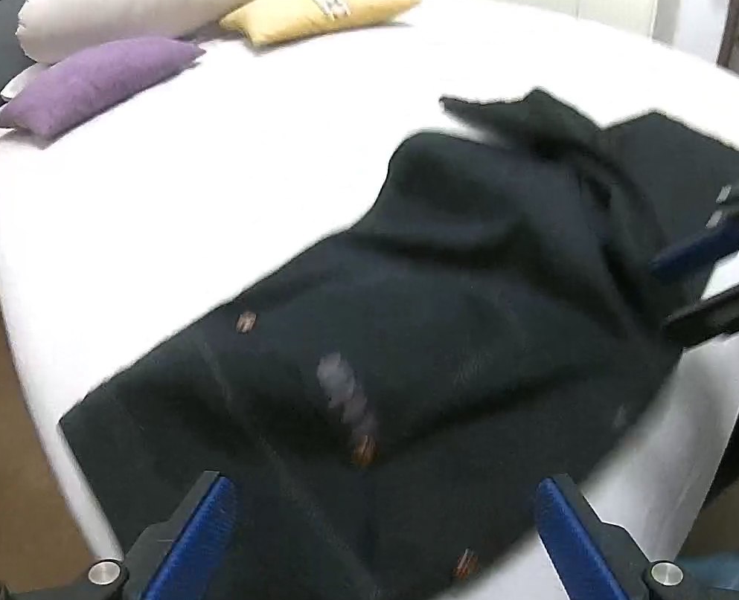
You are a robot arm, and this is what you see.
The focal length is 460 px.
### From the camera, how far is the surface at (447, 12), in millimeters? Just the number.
1245

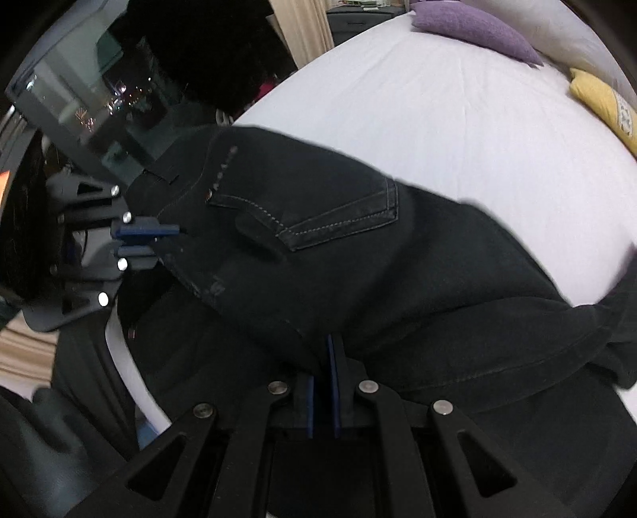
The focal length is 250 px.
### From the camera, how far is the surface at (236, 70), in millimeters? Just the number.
710

